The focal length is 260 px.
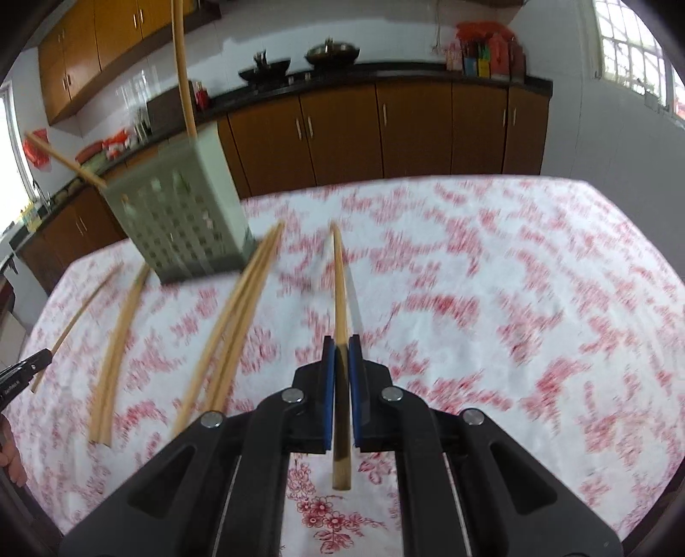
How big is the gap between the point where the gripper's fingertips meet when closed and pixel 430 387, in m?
0.07

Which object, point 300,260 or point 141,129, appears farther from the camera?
point 141,129

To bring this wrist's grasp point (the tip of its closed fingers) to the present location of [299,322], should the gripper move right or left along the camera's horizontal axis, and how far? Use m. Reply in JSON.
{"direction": "left", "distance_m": 0.034}

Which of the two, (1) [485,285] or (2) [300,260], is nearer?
(1) [485,285]

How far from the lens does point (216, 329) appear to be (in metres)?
0.20

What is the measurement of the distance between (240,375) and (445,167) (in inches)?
60.14

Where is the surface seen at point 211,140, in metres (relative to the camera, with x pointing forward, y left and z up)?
(0.187, 0.113, 0.121)

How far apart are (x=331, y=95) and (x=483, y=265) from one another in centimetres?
121.1

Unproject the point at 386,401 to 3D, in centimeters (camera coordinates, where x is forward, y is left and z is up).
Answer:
(7.7, -1.4, -3.9)

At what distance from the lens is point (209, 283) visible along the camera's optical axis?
25.1 centimetres

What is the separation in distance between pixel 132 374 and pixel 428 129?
149.0 cm

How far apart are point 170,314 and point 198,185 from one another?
13.3cm

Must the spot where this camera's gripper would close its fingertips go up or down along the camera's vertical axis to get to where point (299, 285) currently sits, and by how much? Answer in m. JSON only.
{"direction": "up", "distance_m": 0.032}

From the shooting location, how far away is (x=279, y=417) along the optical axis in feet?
0.23

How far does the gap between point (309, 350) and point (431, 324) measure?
0.302 feet

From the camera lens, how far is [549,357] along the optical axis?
144 millimetres

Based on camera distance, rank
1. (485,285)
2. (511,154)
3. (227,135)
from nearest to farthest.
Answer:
1. (485,285)
2. (227,135)
3. (511,154)

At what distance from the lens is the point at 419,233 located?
10.54 inches

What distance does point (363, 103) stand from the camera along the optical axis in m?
1.08

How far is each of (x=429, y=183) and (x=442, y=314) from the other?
0.24m

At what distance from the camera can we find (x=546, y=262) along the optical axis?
0.21 m

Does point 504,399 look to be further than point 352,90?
No

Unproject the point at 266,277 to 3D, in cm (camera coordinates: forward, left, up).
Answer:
(24.6, 7.2, 0.2)

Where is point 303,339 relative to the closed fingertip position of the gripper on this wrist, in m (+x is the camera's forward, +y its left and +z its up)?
(0.062, 0.029, -0.008)

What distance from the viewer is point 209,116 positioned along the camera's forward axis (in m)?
1.02

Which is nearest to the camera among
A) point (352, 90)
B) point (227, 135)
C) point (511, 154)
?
point (352, 90)

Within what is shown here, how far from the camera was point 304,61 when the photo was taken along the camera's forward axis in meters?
1.25
